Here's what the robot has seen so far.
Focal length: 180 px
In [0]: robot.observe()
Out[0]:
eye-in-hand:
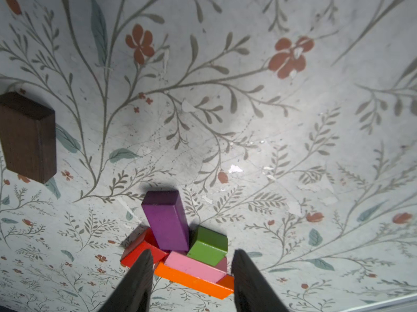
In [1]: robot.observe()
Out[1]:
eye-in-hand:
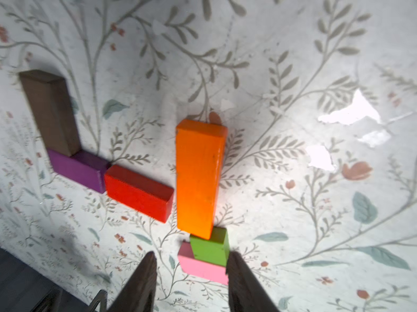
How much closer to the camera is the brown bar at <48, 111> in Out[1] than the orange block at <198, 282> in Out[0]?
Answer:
62 millimeters
